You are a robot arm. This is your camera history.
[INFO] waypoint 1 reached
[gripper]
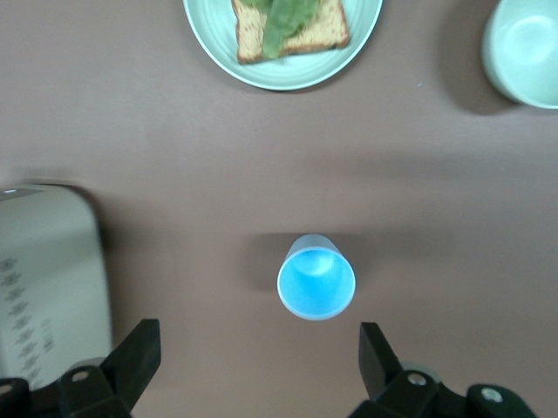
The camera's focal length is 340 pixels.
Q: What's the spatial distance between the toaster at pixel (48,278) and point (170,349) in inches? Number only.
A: 7.7
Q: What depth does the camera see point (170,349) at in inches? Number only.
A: 17.9
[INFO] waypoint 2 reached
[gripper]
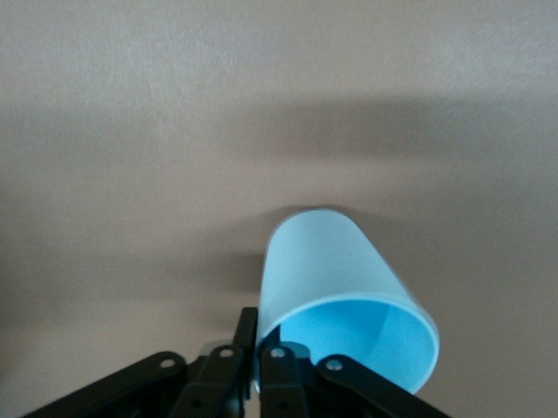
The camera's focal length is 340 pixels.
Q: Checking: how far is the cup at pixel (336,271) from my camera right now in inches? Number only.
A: 5.4
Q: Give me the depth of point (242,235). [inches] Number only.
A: 8.3
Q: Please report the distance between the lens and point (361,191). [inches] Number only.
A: 7.9
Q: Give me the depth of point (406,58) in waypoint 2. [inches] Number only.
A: 7.0
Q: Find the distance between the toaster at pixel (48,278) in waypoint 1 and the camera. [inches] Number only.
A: 12.6
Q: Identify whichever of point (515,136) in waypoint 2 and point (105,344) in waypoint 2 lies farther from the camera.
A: point (105,344) in waypoint 2
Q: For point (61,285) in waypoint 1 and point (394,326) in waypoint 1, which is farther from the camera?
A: point (394,326) in waypoint 1
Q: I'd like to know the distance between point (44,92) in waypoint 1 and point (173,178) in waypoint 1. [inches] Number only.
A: 6.8
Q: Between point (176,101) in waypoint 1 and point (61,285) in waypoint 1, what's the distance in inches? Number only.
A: 9.0
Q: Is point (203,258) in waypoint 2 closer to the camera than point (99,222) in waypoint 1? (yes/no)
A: Yes.
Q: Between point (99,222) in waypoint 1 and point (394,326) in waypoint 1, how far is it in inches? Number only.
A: 15.5
